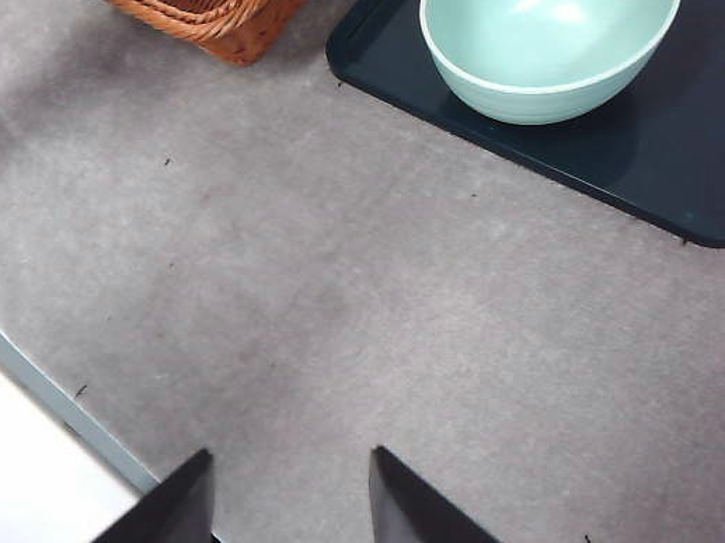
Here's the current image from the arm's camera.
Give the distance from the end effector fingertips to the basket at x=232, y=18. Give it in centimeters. 31
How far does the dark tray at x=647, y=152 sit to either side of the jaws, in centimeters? 18 right
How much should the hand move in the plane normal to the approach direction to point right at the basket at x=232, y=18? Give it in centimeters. 3 left, then 10 up
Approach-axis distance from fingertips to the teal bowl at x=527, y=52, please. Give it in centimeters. 29
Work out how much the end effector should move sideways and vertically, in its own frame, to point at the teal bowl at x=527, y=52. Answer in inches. 5 right, then 3 up
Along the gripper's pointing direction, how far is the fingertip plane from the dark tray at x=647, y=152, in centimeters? 23
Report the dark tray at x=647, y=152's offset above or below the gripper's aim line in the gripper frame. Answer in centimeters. 3 up
